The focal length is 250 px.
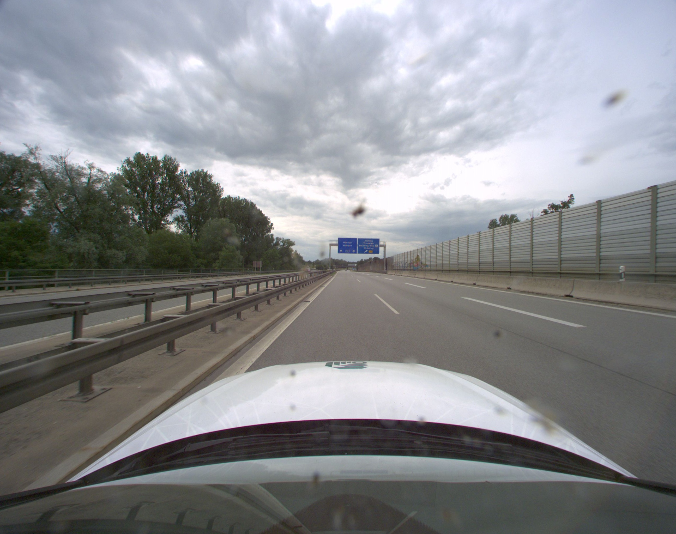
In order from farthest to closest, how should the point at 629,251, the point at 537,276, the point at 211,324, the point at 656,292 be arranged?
1. the point at 537,276
2. the point at 629,251
3. the point at 656,292
4. the point at 211,324

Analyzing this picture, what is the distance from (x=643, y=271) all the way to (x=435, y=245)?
884 inches

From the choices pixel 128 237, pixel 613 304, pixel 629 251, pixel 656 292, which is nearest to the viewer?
pixel 656 292

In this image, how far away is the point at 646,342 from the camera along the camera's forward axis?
4.88m

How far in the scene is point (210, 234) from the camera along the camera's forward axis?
67936 millimetres

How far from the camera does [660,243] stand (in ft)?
30.2

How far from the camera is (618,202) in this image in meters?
10.7

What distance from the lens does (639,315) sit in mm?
7495

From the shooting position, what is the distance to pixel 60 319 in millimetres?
3909

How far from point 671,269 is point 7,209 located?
71455 mm

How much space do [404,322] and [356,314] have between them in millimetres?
1676

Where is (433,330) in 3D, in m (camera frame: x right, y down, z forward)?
(2.18, 1.54, 6.06)

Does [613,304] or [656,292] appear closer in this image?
[656,292]

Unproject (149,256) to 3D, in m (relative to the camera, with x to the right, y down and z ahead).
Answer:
(-39.02, -1.74, 51.03)

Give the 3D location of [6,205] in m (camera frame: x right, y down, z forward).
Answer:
(-50.07, -8.85, 37.66)

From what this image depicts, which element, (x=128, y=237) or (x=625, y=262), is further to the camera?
(x=128, y=237)

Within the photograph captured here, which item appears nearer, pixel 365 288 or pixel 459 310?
pixel 459 310

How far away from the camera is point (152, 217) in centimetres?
6662

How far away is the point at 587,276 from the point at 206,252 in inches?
2935

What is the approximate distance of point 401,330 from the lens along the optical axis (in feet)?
20.2

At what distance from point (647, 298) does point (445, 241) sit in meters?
20.7

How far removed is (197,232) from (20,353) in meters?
86.9

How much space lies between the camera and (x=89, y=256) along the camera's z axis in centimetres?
3441
